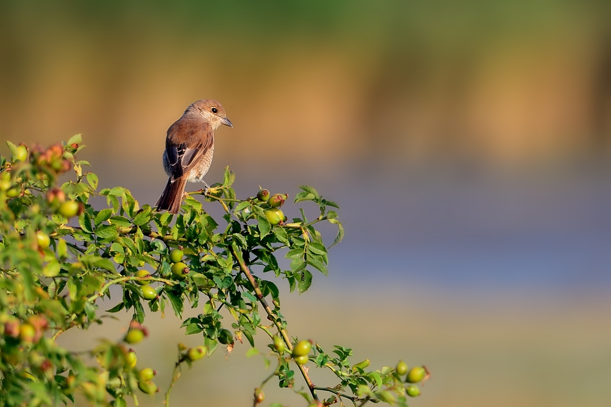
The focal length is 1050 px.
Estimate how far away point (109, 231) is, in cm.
85.4
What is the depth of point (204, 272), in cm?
85.6
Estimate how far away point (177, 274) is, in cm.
84.6
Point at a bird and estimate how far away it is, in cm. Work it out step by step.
Position in the image: (189, 150)
Edge pixels: (166, 210), (211, 99)
Apparent span = sqrt((211 - 166)^2 + (210 - 99)^2) = 120 px
Actual span ≈ 15.8 cm
Distance = focal length * actual span / apparent span = 1050 * 15.8 / 120 = 138.2 cm
